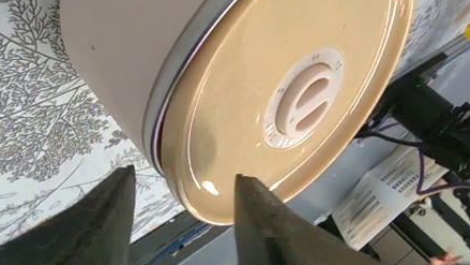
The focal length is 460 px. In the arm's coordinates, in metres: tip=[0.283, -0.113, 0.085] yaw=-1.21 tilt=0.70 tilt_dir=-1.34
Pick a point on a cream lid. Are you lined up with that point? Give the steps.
Cream lid: pixel (289, 69)
Going straight down, the gripper lands at: (186, 185)
Error right in the picture ~ 0.045 m
Error up in the picture ~ 0.022 m
Picture right, in the arm's axes = (cos(yaw), sin(yaw)) = (cos(-1.21), sin(-1.21)) = (0.353, -0.936)
Picture up, in the arm's axes = (-sin(yaw), cos(yaw)) = (0.936, 0.353)
Move = error right * picture right + error up * picture up = 0.045 * (0.353, -0.936) + 0.022 * (0.936, 0.353) = (0.036, -0.034) m
New position = tip + move = (0.283, -0.113) + (0.036, -0.034) = (0.319, -0.147) m
Distance to move = sqrt(0.036**2 + (-0.034)**2) = 0.050 m
Lined up (within 0.02 m)? 0.050 >= 0.02, so no
